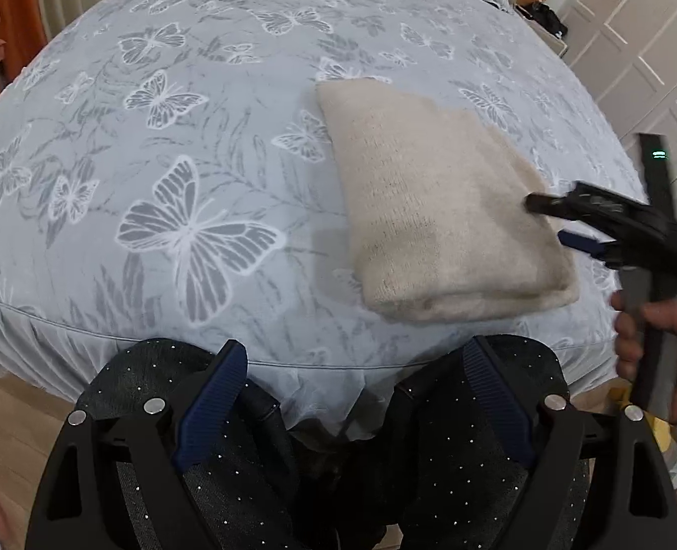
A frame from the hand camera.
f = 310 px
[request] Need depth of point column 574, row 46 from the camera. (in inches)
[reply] 46.9 in.
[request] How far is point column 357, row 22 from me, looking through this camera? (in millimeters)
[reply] Approximately 445 mm.
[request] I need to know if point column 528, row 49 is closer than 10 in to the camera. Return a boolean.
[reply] false
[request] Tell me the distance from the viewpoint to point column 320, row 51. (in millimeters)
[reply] It's 377 mm away.
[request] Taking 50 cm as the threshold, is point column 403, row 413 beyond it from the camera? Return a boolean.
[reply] false
